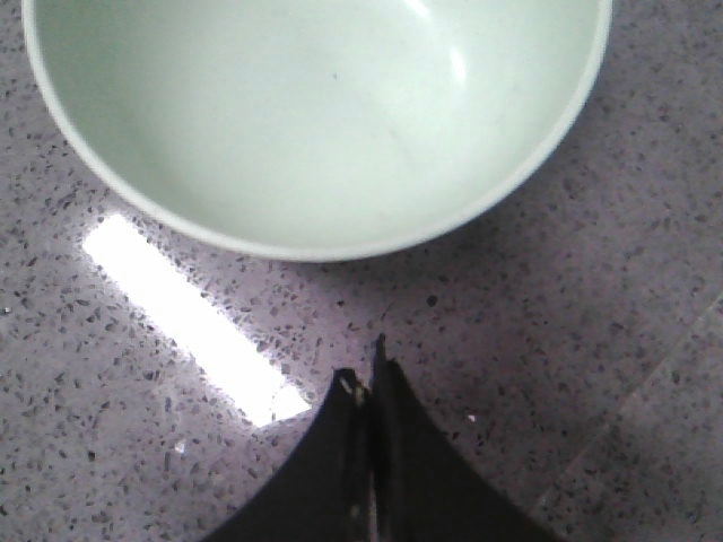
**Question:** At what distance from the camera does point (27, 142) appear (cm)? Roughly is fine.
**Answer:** 18 cm

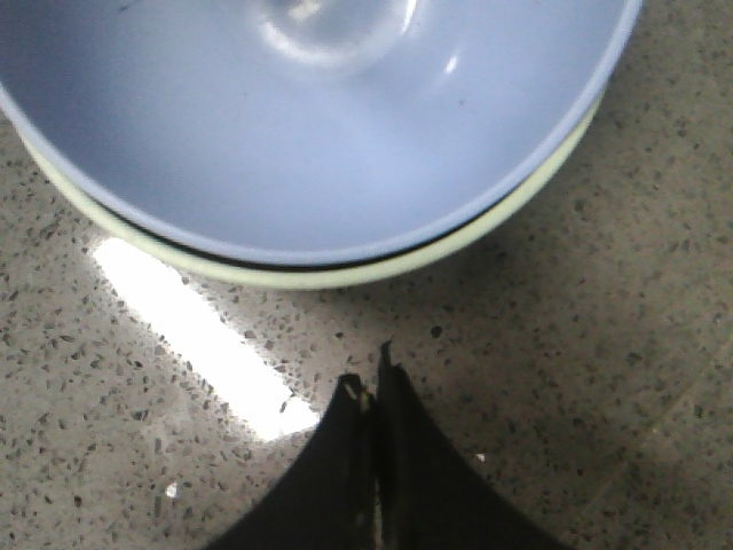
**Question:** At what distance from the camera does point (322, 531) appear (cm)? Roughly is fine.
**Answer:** 6 cm

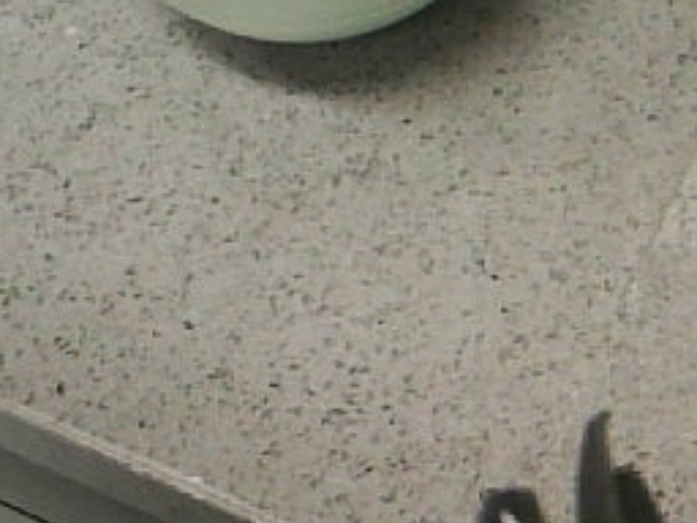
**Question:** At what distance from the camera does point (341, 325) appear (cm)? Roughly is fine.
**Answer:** 35 cm

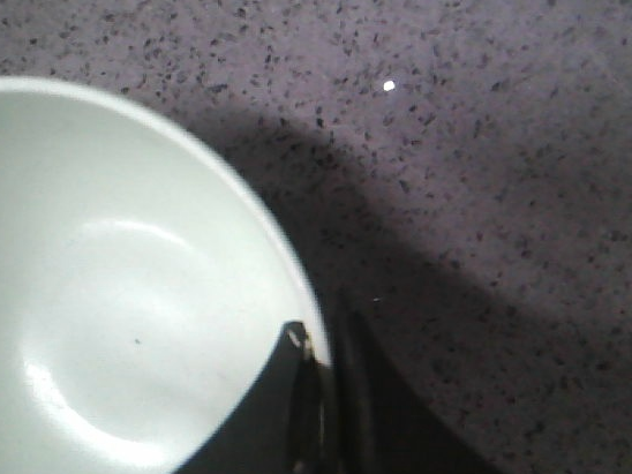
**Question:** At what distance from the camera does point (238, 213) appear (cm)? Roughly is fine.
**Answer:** 13 cm

